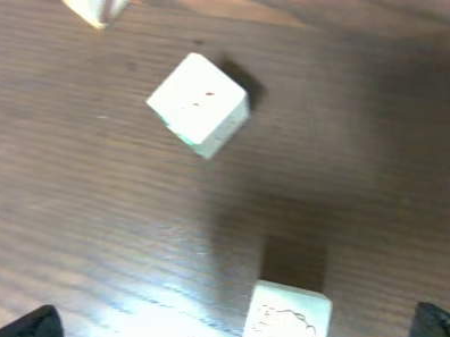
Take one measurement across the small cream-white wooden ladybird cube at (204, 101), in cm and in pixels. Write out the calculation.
Real size ≈ 3.3 cm
Edges: (175, 133), (227, 76)
Apparent size = √((227 - 175)² + (133 - 76)²) = 77 px
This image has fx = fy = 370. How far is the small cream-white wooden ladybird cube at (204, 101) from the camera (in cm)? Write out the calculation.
Depth = focal length · real size / apparent size = 370 · 3.3 / 77 = 15.9 cm
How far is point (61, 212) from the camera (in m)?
0.190
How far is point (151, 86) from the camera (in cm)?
19.3
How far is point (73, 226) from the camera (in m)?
0.188
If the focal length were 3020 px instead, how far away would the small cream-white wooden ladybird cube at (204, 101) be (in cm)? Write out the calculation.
Depth = focal length · real size / apparent size = 3020 · 3.3 / 77 = 129.4 cm
